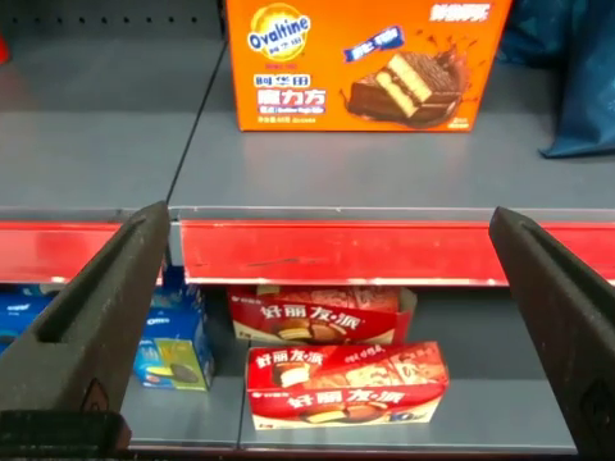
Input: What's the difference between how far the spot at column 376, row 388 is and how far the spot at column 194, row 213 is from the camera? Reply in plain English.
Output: The front-to-back separation from the spot at column 194, row 213 back to the spot at column 376, row 388 is 246 mm.
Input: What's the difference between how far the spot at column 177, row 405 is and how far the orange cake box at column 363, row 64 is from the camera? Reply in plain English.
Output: The front-to-back separation from the orange cake box at column 363, row 64 back to the spot at column 177, row 405 is 288 mm.
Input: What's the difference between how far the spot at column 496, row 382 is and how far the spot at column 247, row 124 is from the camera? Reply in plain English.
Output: The front-to-back separation from the spot at column 247, row 124 back to the spot at column 496, row 382 is 292 mm.
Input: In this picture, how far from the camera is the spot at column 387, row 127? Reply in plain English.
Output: The spot at column 387, row 127 is at a depth of 311 mm.
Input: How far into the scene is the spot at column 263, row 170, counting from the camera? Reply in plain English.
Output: From where the picture was taken, the spot at column 263, row 170 is about 279 mm away.
